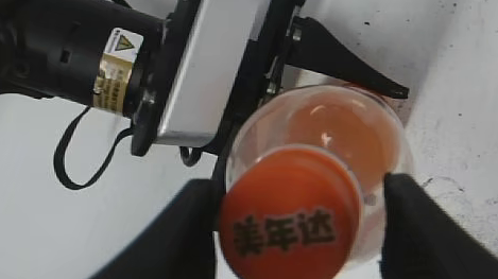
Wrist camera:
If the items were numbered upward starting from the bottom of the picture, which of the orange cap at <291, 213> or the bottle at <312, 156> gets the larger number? The bottle
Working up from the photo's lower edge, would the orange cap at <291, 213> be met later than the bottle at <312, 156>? No
